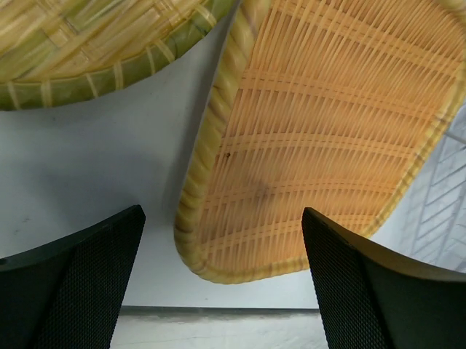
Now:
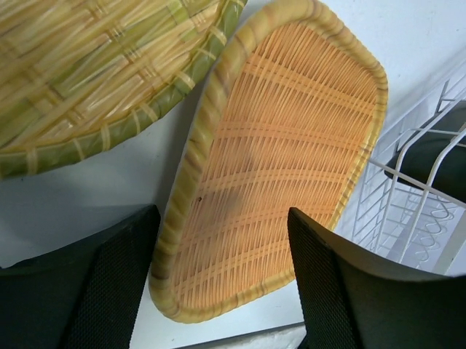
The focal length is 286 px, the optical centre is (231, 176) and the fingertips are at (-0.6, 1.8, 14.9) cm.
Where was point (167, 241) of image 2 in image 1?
[190, 194]
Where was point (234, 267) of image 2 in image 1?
[270, 236]
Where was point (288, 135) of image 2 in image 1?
[340, 95]
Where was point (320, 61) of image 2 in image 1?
[382, 2]
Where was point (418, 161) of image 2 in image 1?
out of view
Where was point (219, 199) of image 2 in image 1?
[253, 159]
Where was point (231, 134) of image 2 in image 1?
[265, 86]
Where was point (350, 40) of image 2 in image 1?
out of view
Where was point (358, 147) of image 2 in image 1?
[433, 116]
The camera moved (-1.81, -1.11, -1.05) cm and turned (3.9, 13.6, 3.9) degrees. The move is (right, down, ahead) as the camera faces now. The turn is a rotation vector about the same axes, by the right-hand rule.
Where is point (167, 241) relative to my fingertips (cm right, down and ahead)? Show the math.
Same point in image 1: (190, 194)
Lens distortion: small
Corrected for the turn = (190, 194) rotated by (-3.9, -13.6, -3.9) degrees = (118, 221)
Shift in x = 118 - 167 = -49 px
Pixels from centre = 118 - 231 = -113 px
Depth = (focal length * move right - pixels from centre * move ahead) / shift = (286 * (-1.81) - (-113) * (-1.05)) / (-49) = (-517.66 - 118.65) / (-49) = -636.31 / (-49) = 13.0 cm
Right of the camera = (x - centre x) * depth / focal length = (167 - 231) * 13.0 / 286 = -2.9 cm
Down from the camera = (y - centre y) * depth / focal length = (241 - 176) * 13.0 / 286 = 3.0 cm
From the fingertips = (right, down, depth) - fingertips = (-2.9, 3.0, 13.0) - (-0.6, 1.8, 14.9) = (-2.3, 1.2, -1.9) cm
Would closing now pinch that exact spot? maybe
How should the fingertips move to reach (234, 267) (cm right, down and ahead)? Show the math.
Same point in image 1: (270, 236)
Lens distortion: small
Corrected for the turn = (270, 236) rotated by (-3.9, -13.6, -3.9) degrees = (207, 256)
Shift in x = 207 - 234 = -27 px
Pixels from centre = 207 - 231 = -24 px
Depth = (focal length * move right - pixels from centre * move ahead) / shift = (286 * (-1.81) - (-24) * (-1.05)) / (-27) = (-517.66 - 25.2) / (-27) = -542.86 / (-27) = 20.1 cm
Right of the camera = (x - centre x) * depth / focal length = (234 - 231) * 20.1 / 286 = 0.2 cm
Down from the camera = (y - centre y) * depth / focal length = (267 - 176) * 20.1 / 286 = 6.4 cm
From the fingertips = (right, down, depth) - fingertips = (0.2, 6.4, 20.1) - (-0.6, 1.8, 14.9) = (0.8, 4.6, 5.2) cm
Would closing now pinch that exact spot? no
